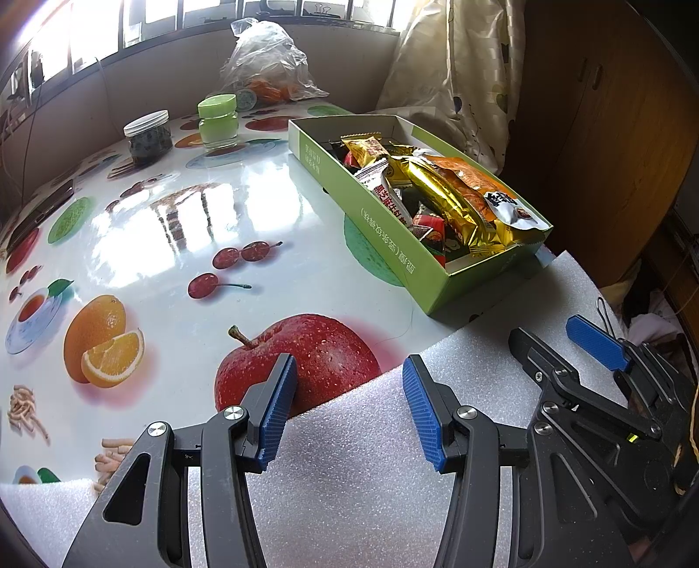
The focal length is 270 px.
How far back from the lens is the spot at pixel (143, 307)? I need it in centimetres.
About 13.3 centimetres

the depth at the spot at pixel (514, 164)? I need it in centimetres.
About 66.5 centimetres

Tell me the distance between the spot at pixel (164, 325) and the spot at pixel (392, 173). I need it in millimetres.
About 194 millimetres

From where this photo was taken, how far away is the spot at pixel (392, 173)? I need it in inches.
About 7.8 inches

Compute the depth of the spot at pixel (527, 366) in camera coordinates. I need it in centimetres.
About 11.7 centimetres

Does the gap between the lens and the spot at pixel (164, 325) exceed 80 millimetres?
Yes

